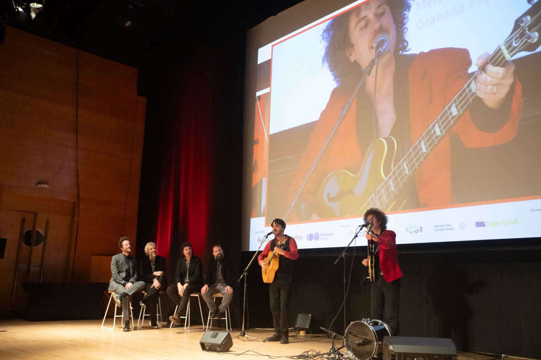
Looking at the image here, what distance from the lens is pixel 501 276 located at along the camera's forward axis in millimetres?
4528

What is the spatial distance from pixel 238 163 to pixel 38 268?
13.7ft

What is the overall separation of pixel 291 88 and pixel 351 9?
1.32 meters

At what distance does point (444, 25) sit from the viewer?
4.86 meters

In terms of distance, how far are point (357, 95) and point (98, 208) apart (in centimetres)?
569

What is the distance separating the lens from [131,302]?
783 centimetres

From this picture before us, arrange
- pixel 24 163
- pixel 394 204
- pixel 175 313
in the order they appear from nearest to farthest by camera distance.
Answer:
pixel 394 204 < pixel 175 313 < pixel 24 163

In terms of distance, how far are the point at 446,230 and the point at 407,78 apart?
5.64ft

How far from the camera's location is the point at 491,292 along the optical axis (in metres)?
4.57

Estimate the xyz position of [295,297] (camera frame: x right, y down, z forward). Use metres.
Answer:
(0.34, 1.63, 6.50)

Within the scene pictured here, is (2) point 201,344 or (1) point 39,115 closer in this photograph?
(2) point 201,344

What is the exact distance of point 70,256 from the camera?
27.9 ft

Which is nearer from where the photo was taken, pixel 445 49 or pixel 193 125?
pixel 445 49

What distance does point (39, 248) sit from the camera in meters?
8.32

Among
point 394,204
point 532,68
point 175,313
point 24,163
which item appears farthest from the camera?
point 24,163

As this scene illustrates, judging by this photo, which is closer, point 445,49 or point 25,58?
point 445,49

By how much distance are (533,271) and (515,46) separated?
6.82ft

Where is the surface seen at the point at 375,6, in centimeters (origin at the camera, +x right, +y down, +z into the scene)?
(125, -208, 561)

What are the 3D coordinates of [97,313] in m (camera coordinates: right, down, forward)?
(-2.82, 2.17, 7.63)

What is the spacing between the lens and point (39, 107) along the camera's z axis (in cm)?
841

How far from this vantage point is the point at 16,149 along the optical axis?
26.5 ft

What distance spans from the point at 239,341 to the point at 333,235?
164 centimetres

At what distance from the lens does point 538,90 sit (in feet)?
13.5
